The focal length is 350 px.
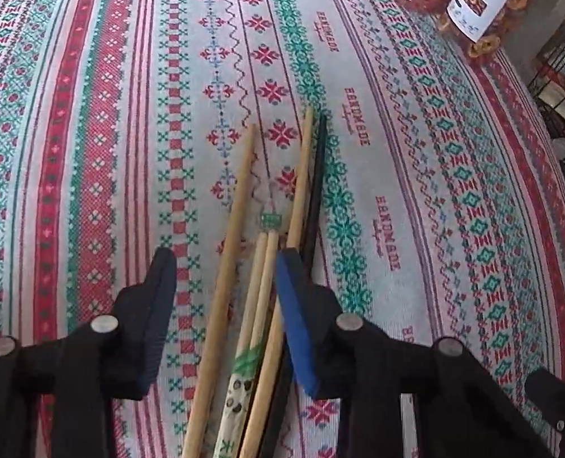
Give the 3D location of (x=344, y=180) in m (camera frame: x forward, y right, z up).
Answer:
(0.179, 0.033, 0.025)

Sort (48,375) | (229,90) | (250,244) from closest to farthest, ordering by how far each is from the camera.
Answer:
(48,375) → (250,244) → (229,90)

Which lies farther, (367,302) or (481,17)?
(481,17)

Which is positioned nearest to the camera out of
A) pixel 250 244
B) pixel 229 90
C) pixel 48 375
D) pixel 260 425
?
pixel 48 375

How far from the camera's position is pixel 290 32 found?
201 mm

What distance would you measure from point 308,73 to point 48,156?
158 millimetres

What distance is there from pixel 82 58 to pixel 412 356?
0.728 feet

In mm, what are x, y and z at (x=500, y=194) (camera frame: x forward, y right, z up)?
(198, 147, 16)

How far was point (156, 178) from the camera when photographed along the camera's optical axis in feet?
0.522

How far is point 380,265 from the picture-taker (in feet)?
0.556

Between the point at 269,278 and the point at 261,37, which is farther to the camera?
the point at 261,37

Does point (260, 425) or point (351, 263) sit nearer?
point (260, 425)

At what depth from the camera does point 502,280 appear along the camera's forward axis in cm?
18.0

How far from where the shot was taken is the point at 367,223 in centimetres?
17.4

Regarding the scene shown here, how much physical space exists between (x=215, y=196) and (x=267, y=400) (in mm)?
98

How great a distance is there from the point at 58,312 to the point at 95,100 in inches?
4.62

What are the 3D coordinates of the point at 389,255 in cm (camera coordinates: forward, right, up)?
(17.2, 5.5, -1.5)

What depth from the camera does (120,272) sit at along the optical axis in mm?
144

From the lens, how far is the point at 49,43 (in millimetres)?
165

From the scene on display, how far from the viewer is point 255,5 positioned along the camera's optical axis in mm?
202

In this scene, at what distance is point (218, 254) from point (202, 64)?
0.368 ft

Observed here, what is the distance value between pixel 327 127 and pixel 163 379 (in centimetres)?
15.3

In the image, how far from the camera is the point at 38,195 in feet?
0.468
